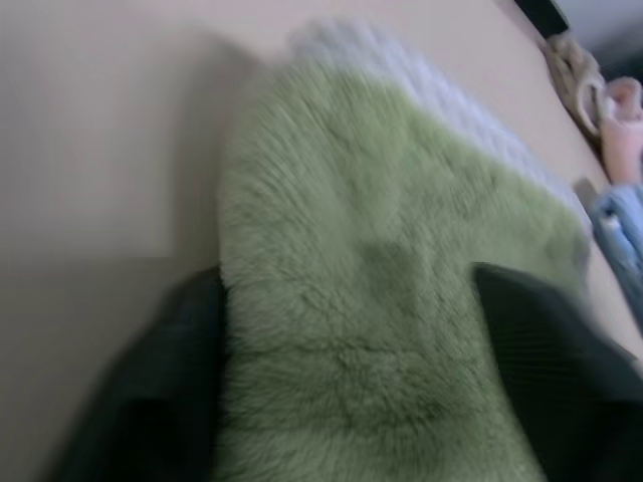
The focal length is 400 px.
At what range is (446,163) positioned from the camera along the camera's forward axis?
13.0 cm

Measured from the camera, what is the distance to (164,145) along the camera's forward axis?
0.316 feet

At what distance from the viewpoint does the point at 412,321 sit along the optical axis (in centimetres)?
10.2

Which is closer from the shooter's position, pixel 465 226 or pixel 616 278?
pixel 465 226

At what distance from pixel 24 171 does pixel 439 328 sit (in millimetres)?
102

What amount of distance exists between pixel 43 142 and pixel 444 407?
108 mm

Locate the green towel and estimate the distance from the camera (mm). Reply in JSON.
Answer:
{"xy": [381, 301], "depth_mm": 98}

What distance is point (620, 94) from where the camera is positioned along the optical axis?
56.9 centimetres

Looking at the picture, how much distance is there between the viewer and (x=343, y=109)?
0.100 metres

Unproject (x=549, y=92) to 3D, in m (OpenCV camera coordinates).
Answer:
(0.292, -0.193, 0.502)

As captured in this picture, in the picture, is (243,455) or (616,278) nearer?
(243,455)

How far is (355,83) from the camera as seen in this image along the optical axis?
0.101 m

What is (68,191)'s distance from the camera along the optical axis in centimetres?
8.2

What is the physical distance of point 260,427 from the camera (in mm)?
74

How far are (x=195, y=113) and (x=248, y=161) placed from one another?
0.083ft

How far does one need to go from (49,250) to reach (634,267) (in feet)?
1.398

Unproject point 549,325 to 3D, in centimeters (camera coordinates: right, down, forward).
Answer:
(4.2, 1.5, 7.2)

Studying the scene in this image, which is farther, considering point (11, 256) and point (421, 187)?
point (421, 187)
